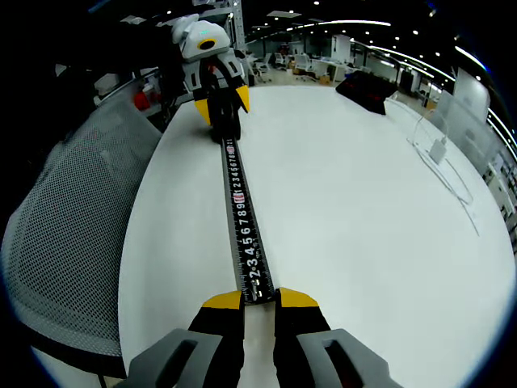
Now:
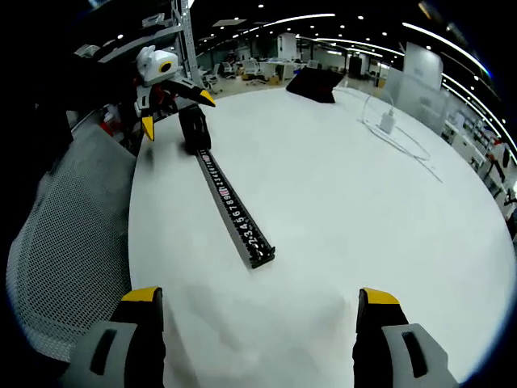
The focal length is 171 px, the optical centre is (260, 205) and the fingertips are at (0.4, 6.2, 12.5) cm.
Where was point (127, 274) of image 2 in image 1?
[118, 262]
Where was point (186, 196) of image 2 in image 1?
[197, 191]
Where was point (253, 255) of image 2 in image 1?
[249, 292]
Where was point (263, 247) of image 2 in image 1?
[264, 287]
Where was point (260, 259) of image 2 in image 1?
[256, 300]
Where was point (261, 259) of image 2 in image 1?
[257, 300]
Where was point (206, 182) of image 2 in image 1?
[223, 179]
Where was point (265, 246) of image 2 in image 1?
[267, 286]
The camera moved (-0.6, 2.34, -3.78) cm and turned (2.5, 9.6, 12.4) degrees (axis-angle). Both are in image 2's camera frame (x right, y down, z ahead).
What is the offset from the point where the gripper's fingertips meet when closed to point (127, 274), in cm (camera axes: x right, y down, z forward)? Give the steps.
Same point in image 1: (118, 262)
Lens distortion: too large to triangulate
Estimated depth ~ 14.7 cm
Right of the camera ~ -15.9 cm
Down from the camera ~ 8.2 cm
From the fingertips = (right, down, depth) - fingertips = (-15.9, 8.2, 14.7) - (0.4, 6.2, 12.5) = (-16.3, 2.0, 2.2) cm
Between the fingers? no
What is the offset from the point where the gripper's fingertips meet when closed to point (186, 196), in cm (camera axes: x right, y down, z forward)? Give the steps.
Same point in image 1: (197, 191)
Lens distortion: too large to triangulate
Estimated depth ~ 21.7 cm
Right of the camera ~ -10.0 cm
Down from the camera ~ -1.2 cm
From the fingertips = (right, down, depth) - fingertips = (-10.0, -1.2, 21.7) - (0.4, 6.2, 12.5) = (-10.4, -7.4, 9.2) cm
Between the fingers? no
